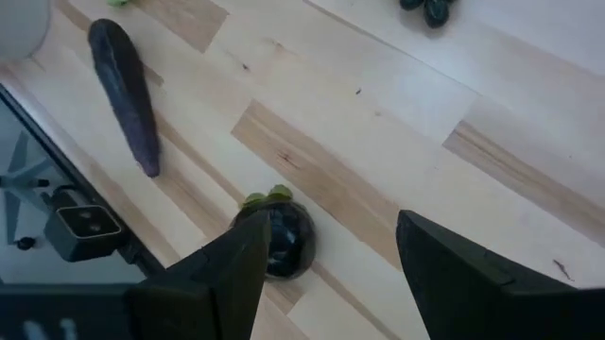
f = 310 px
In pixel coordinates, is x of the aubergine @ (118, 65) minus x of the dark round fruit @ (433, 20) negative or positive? Negative
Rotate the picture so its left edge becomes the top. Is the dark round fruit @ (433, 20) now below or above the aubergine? Below
